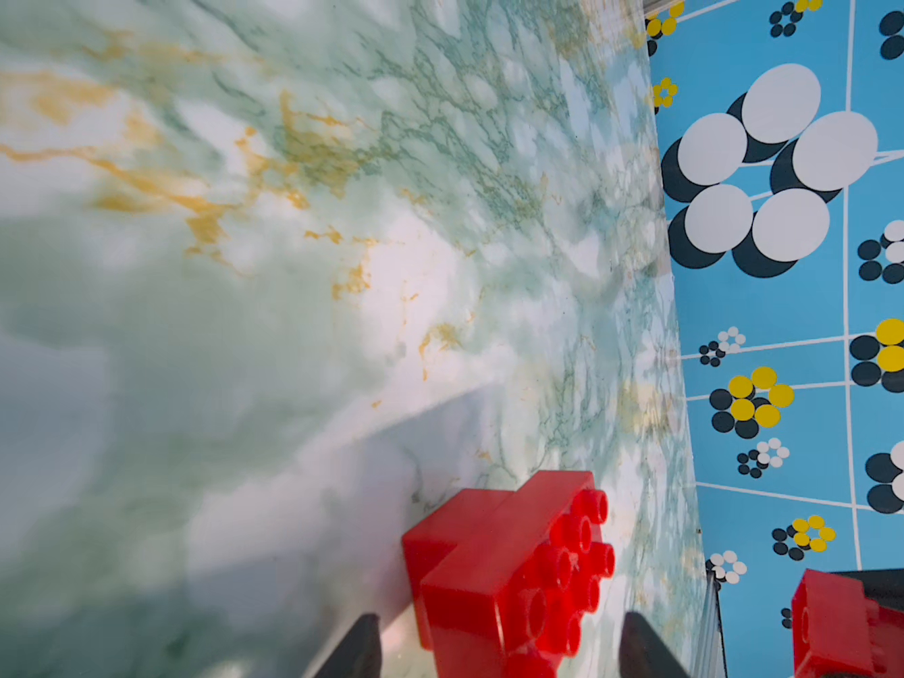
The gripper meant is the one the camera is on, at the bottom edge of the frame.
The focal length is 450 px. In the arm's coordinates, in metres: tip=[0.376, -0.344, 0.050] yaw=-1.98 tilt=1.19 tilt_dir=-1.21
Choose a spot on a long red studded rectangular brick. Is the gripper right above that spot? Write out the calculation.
Long red studded rectangular brick: pixel (495, 595)
Going straight down, the gripper lands at: (492, 636)
Gap right in the image ≈ -0.007 m
Gap up in the image ≈ 0.008 m
Image right, in the arm's axes = (cos(yaw), sin(yaw)) = (cos(-1.98), sin(-1.98)) = (-0.398, -0.917)
Image up, in the arm's axes = (-sin(yaw), cos(yaw)) = (0.917, -0.398)
Move = gap right · image right + gap up · image up = -0.007 · (-0.398, -0.917) + 0.008 · (0.917, -0.398) = (0.010, 0.003) m
New position = tip + move = (0.376, -0.344) + (0.010, 0.003) = (0.386, -0.341) m
Length of the move = √(0.010² + 0.003²) = 0.010 m
Lined up (within 0.02 m)? 0.010 < 0.02, so yes
